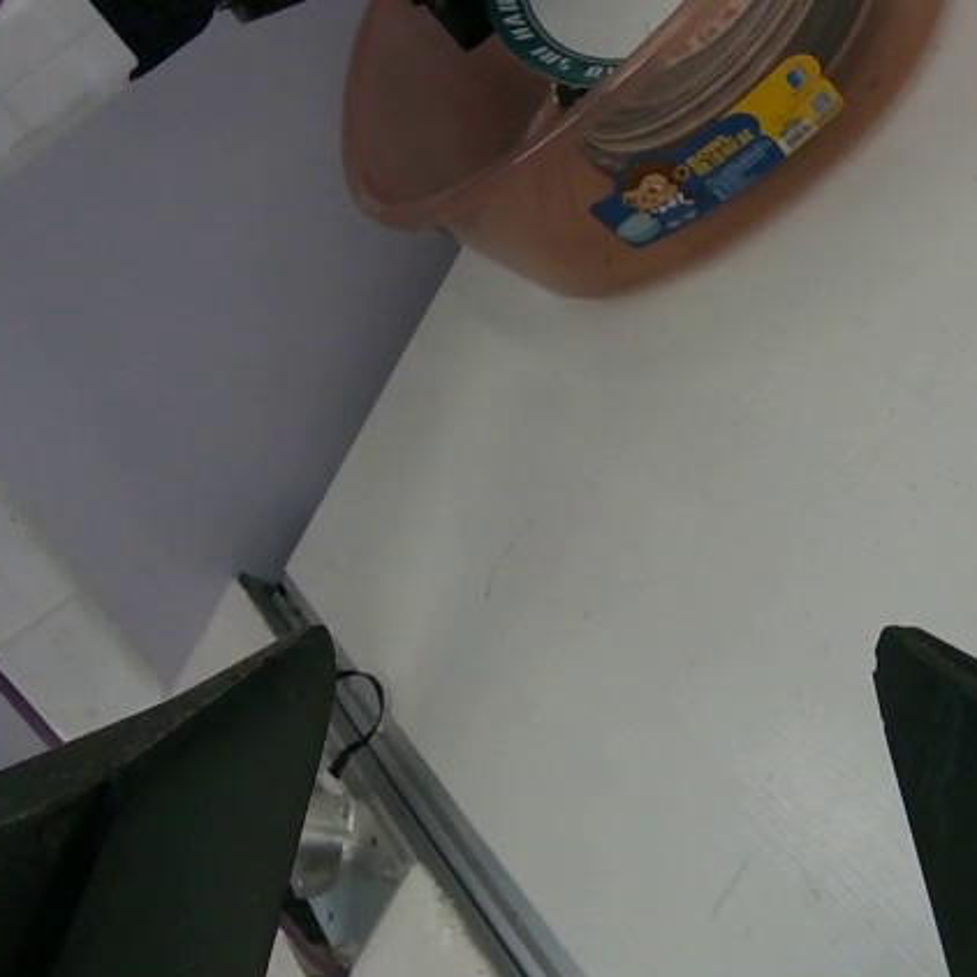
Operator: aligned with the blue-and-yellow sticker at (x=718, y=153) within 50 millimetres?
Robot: No
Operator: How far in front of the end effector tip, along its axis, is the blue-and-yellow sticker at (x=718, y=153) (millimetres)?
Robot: 382 millimetres more.
